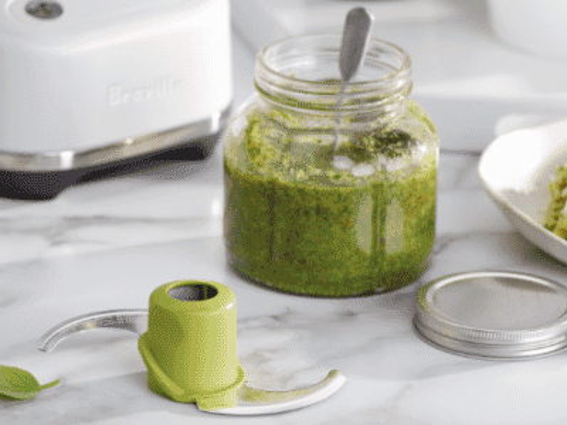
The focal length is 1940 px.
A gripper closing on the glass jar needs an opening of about 11.7cm.
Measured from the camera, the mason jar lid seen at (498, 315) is 105.2cm away.
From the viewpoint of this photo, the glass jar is 106.0cm away.
